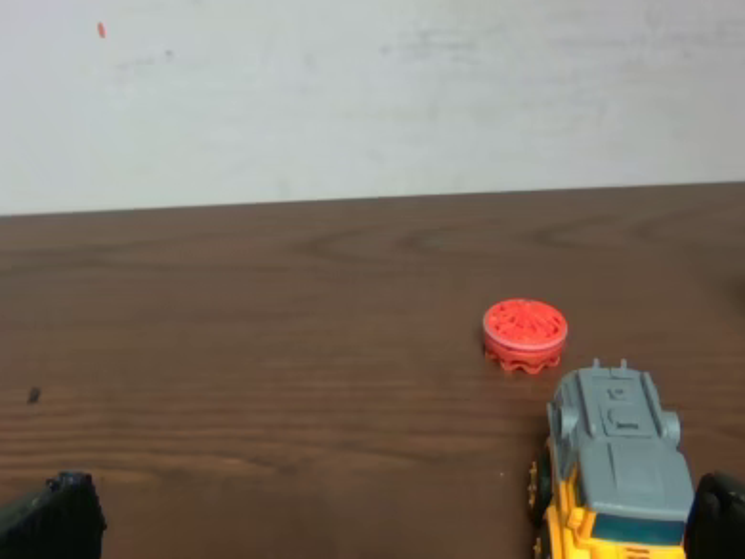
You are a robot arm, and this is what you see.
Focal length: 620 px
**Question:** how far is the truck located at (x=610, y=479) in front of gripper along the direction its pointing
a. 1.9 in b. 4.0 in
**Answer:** b. 4.0 in

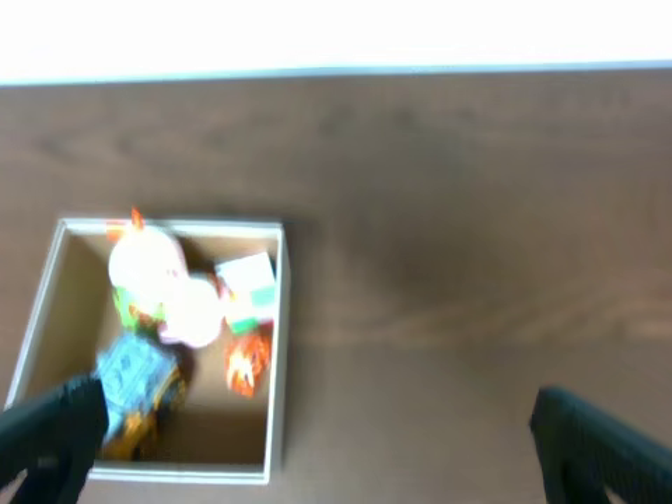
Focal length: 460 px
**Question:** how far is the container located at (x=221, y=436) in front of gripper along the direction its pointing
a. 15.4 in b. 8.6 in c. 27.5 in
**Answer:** b. 8.6 in

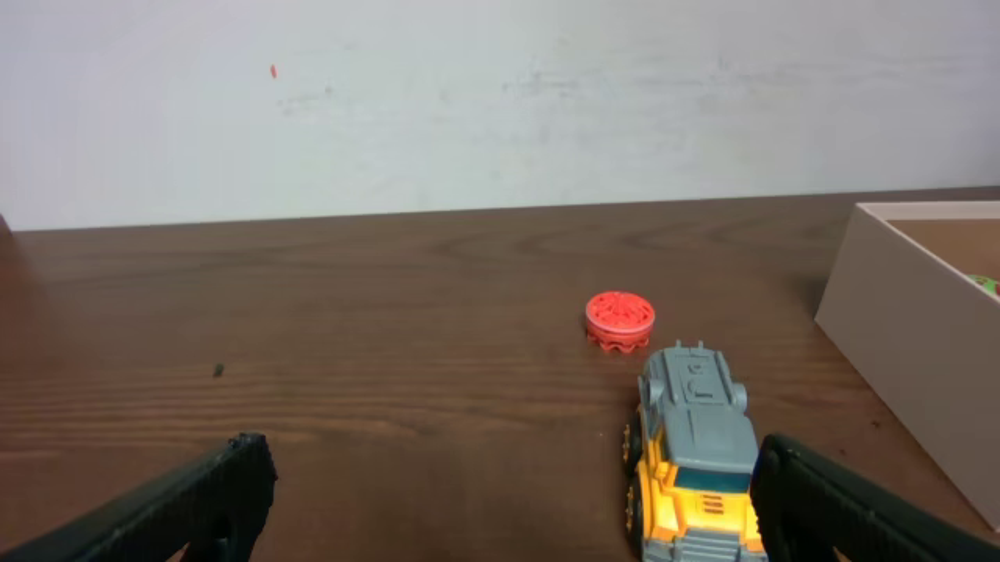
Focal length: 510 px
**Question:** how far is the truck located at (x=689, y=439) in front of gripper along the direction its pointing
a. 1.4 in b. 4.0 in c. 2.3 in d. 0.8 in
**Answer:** b. 4.0 in

